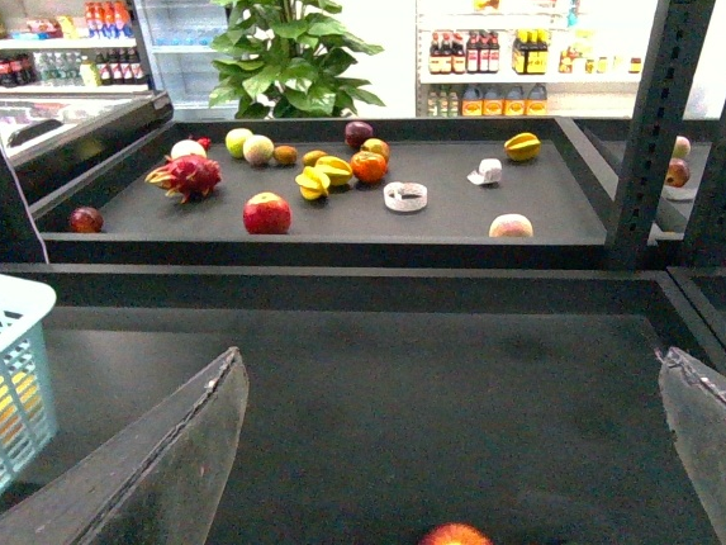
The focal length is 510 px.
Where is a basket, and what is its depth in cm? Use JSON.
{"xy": [14, 369], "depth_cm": 47.6}
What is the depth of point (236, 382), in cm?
9.9
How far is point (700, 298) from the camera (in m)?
0.704
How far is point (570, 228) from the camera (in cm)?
103.9
